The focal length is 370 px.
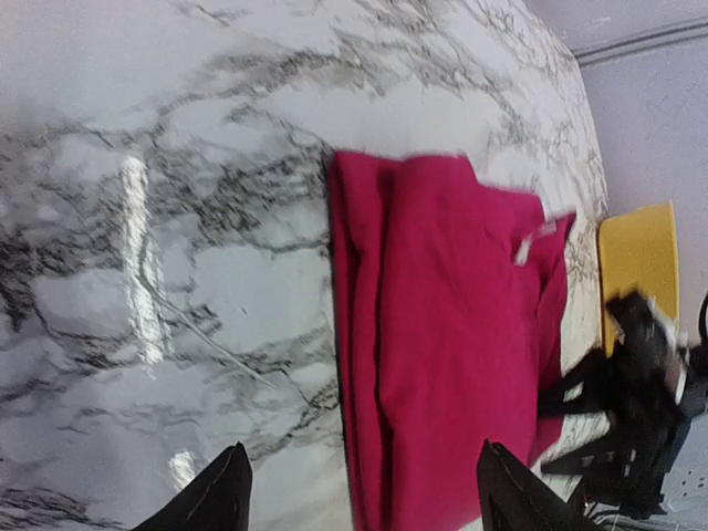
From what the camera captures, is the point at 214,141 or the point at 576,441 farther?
the point at 576,441

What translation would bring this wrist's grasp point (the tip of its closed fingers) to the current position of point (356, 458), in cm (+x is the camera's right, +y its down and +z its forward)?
(-0.3, 3.7, 7.3)

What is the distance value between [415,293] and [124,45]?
16.5cm

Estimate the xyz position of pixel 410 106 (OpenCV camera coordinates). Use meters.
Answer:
(0.030, -0.100, 0.208)

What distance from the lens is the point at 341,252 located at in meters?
0.167

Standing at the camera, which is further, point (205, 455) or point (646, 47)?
point (646, 47)

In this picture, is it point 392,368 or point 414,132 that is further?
point 414,132

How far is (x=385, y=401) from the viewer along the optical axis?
167mm

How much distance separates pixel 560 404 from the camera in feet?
0.838

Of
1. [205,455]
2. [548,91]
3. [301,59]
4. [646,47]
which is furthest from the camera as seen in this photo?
[646,47]

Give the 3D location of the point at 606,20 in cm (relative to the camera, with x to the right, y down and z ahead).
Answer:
(42.6, -43.7, 44.6)

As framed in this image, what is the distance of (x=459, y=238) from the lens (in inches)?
7.28

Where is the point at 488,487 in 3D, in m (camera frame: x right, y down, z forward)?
(0.033, 0.056, 0.083)

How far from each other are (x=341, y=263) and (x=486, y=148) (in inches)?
6.64

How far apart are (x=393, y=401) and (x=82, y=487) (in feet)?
0.448

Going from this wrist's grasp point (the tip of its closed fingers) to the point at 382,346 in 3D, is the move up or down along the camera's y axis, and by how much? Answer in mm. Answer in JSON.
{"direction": "up", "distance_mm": 19}

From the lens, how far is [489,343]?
0.200 m

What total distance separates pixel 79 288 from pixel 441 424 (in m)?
0.167

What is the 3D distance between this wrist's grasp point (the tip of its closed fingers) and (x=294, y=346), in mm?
69

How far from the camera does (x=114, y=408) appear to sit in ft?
0.337

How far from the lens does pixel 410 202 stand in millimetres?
170

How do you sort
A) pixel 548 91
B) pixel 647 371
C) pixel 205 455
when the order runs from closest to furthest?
pixel 205 455
pixel 647 371
pixel 548 91

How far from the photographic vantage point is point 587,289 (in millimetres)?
428

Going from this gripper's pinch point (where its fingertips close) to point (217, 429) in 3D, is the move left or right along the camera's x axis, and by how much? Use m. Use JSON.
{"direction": "left", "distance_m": 0.056}

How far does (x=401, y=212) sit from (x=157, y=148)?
0.354ft

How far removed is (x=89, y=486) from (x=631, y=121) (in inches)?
33.55

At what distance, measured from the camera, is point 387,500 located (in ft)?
0.545
